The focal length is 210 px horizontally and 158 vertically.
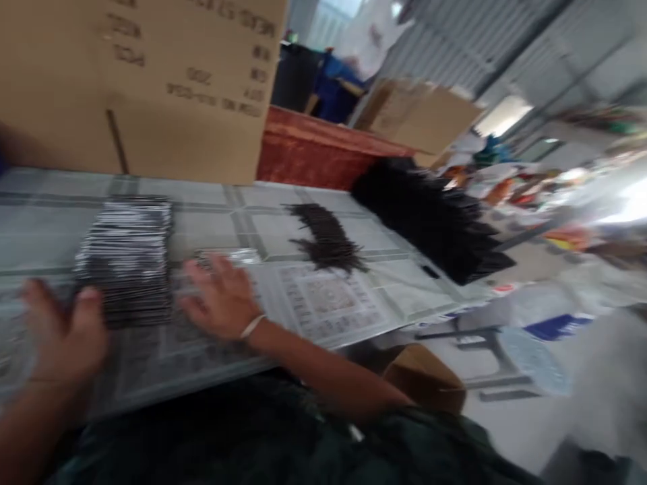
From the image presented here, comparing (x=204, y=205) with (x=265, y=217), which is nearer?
(x=204, y=205)

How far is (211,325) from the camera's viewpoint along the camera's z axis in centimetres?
27.2

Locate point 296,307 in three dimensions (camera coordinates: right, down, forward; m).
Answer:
(-0.053, 0.170, 0.413)

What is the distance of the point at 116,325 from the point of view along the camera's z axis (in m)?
0.276

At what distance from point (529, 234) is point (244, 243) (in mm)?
864

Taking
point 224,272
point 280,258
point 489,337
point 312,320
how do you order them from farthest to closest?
point 489,337 → point 280,258 → point 312,320 → point 224,272

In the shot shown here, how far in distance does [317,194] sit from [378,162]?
0.277 metres

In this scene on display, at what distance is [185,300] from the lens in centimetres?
28.0

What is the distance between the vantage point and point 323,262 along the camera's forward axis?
54.2 centimetres

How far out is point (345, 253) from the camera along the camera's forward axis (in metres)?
0.602

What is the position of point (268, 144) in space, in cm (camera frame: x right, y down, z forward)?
(-16.8, -39.4, 64.5)

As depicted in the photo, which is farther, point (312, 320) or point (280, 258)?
point (280, 258)

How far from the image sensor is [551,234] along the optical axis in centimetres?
174.9

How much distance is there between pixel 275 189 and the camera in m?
0.798

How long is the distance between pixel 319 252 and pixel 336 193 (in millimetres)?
472

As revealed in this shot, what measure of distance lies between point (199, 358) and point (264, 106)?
0.740 metres

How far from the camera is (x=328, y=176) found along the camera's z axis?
87.2 centimetres

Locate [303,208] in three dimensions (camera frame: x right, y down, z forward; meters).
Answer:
(-0.071, -0.152, 0.719)

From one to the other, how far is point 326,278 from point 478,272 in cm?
51.6

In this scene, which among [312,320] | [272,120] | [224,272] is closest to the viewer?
[224,272]

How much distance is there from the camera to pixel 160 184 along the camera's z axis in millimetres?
538

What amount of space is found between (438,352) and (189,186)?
1.912 m
